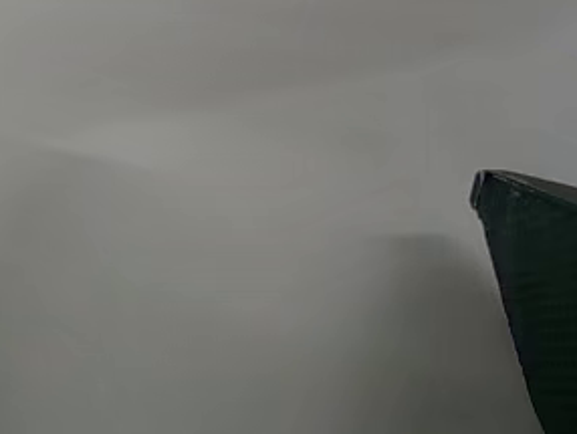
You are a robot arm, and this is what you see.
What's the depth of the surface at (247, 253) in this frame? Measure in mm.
112 mm.
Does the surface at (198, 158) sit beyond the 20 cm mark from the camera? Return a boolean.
False
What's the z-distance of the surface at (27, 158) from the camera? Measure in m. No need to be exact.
0.12 m.
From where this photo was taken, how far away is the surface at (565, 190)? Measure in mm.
95 mm.
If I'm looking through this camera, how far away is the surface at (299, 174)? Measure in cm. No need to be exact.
12 cm.
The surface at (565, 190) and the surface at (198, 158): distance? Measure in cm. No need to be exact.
5 cm.
